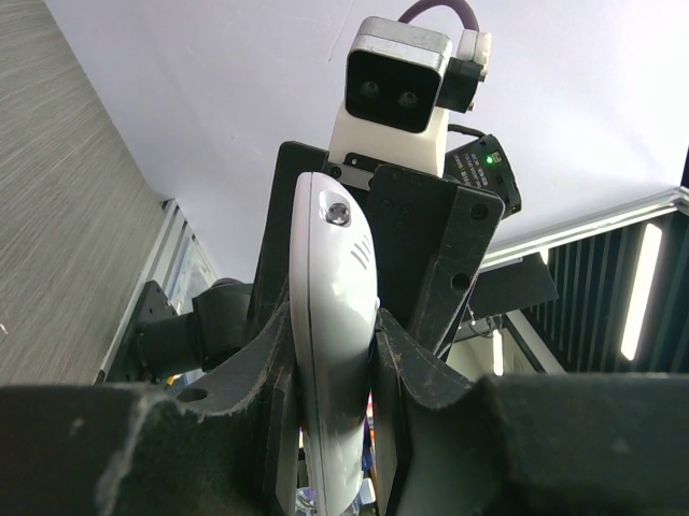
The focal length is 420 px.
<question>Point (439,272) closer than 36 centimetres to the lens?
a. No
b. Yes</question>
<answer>b</answer>
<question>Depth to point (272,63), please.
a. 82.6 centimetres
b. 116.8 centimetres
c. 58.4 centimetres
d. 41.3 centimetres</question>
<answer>c</answer>
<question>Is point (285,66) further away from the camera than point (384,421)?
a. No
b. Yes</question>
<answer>b</answer>
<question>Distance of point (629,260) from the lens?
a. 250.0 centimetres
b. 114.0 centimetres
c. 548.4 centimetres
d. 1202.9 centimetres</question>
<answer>a</answer>
